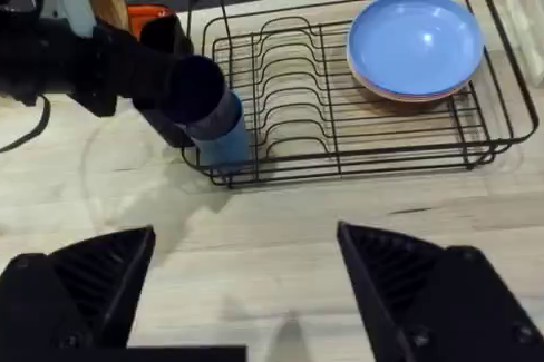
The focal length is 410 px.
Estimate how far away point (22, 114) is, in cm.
69.5
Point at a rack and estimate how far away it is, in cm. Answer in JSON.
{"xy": [330, 133], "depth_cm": 57.8}
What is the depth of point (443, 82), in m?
0.540
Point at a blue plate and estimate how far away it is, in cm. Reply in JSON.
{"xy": [415, 40], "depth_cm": 58.1}
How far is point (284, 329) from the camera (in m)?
0.482
